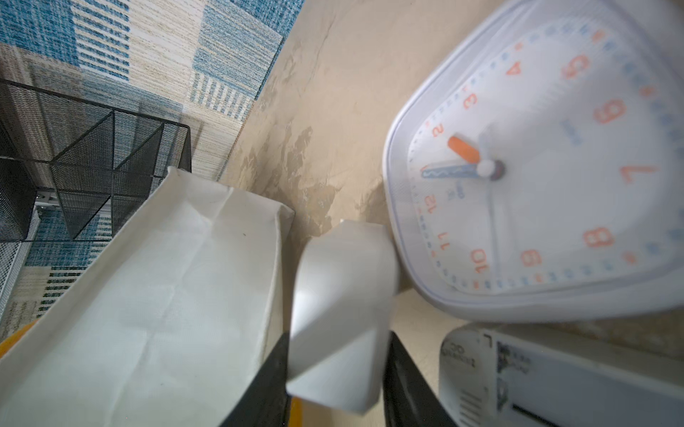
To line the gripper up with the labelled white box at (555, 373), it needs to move 7cm to the right.
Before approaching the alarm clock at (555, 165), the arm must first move 6cm to the right and 7cm up.
